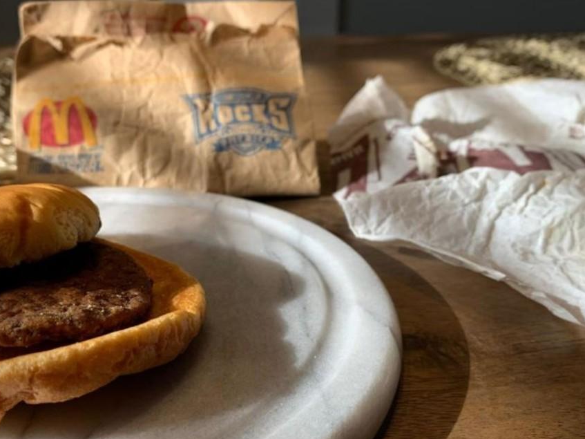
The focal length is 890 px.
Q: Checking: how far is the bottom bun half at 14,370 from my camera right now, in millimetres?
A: Approximately 232 millimetres.
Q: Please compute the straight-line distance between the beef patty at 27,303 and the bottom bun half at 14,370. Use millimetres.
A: Approximately 27 millimetres.
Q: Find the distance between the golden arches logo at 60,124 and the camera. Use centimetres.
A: Approximately 39.2 centimetres.
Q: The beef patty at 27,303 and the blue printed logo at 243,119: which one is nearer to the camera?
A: The beef patty.
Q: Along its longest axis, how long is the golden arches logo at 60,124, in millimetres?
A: Approximately 32 millimetres.
